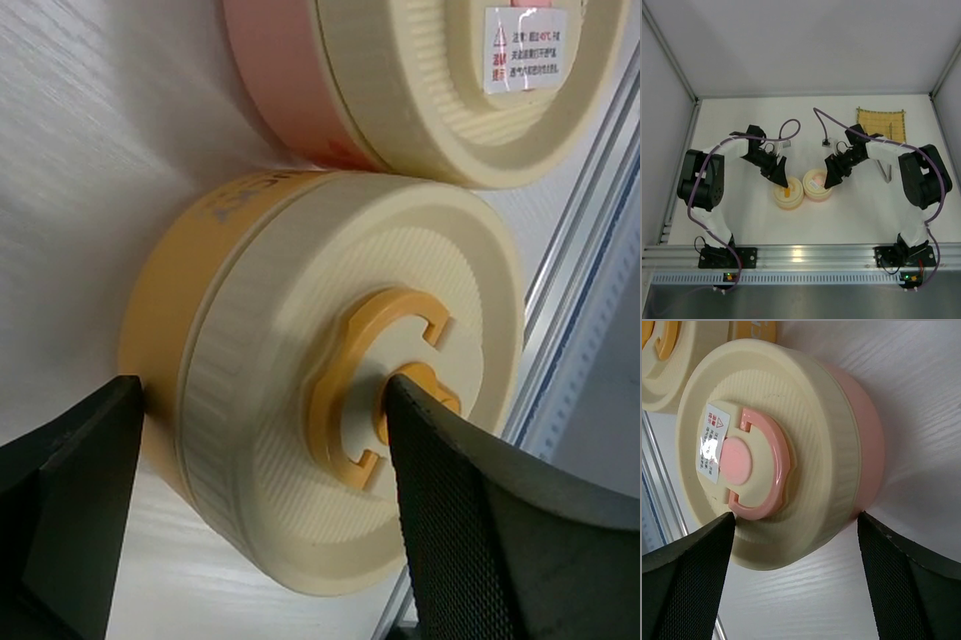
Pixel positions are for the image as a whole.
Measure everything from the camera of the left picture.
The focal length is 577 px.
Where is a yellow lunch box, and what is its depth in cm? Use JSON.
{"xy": [264, 346], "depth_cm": 12.3}
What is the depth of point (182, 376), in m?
0.13
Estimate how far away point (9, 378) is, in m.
0.15
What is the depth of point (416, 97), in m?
0.13
